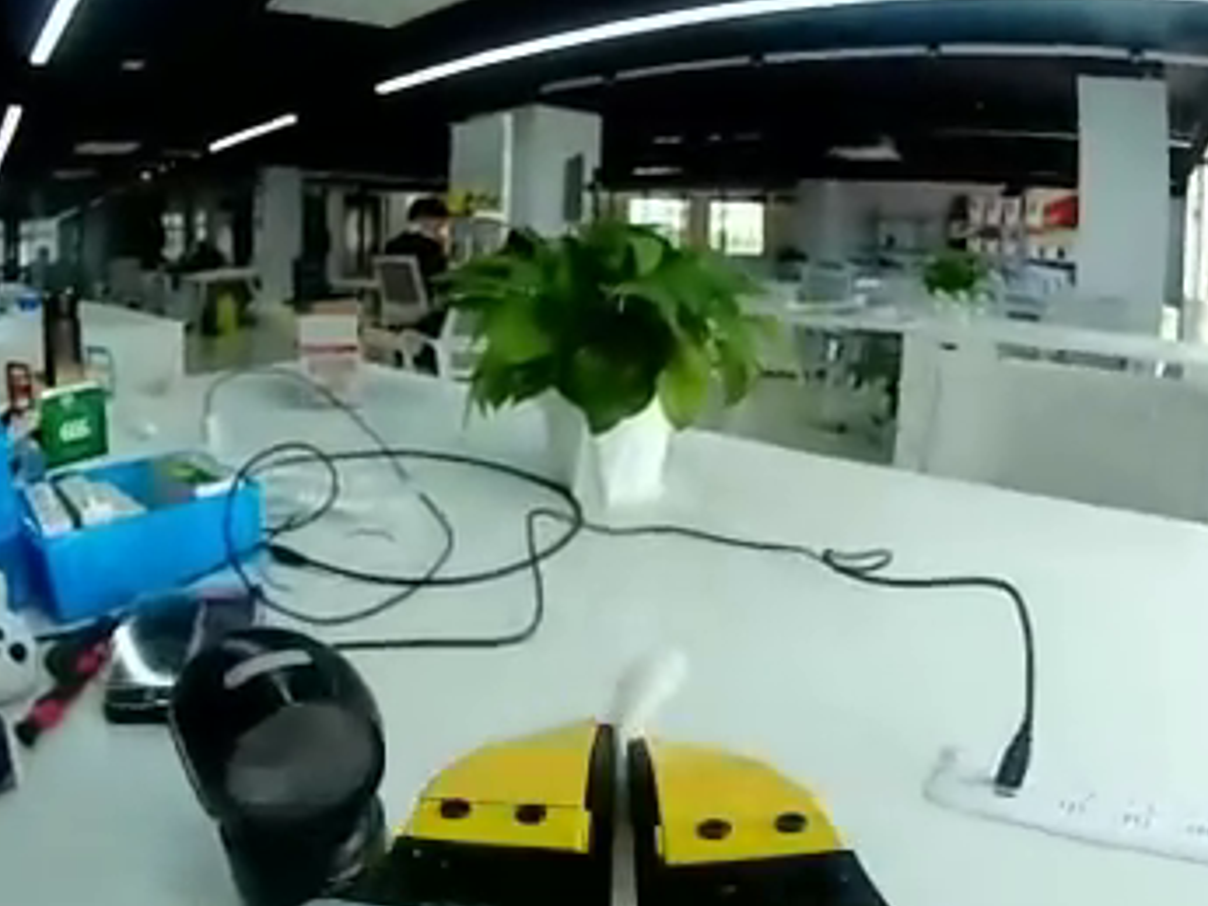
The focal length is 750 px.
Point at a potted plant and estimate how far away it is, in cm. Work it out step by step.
Position in the image: (593, 316)
Edges: (509, 249), (696, 417)
Size in the image = sqrt((696 - 509)**2 + (417 - 249)**2) = 251 px
Actual size ~ 26.2 cm
Depth = focal length * actual size / size in the image = 750 * 26.2 / 251 = 78.3 cm
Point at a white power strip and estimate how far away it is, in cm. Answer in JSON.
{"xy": [1171, 823], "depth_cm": 27.8}
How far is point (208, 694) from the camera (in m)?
0.226
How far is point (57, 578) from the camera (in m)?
0.416
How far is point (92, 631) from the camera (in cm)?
41.3
